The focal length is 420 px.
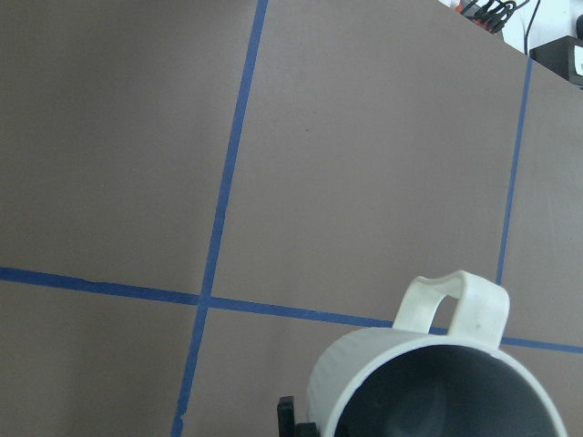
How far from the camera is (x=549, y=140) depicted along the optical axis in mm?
622

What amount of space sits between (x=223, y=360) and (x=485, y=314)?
0.904ft

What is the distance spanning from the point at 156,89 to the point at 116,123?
0.151ft

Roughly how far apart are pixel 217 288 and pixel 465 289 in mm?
257

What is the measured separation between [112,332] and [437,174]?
0.40 meters

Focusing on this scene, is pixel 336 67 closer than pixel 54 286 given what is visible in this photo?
No

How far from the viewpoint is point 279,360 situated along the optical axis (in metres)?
0.42

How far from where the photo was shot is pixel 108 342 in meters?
0.35

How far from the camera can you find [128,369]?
356 mm

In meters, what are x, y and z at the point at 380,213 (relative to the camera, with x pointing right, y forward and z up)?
(0.100, 0.479, 0.009)

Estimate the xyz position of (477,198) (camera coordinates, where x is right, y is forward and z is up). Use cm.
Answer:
(24.2, 55.1, 2.9)

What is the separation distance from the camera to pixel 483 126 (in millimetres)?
557

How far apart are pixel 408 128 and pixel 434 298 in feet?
1.08

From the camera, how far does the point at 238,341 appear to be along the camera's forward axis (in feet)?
1.31

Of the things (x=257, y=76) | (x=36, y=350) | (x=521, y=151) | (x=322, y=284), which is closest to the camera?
(x=36, y=350)

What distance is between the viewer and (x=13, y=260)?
0.32 meters

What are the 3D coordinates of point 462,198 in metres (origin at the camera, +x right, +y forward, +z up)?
(0.216, 0.538, 0.029)

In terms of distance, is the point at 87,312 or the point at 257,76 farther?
the point at 257,76

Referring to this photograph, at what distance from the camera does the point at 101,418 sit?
346 mm

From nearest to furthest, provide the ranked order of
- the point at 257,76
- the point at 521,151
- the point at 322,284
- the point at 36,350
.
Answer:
the point at 36,350, the point at 257,76, the point at 322,284, the point at 521,151

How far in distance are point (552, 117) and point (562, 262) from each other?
217 millimetres

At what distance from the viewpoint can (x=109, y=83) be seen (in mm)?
351

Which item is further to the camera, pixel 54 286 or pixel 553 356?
pixel 553 356
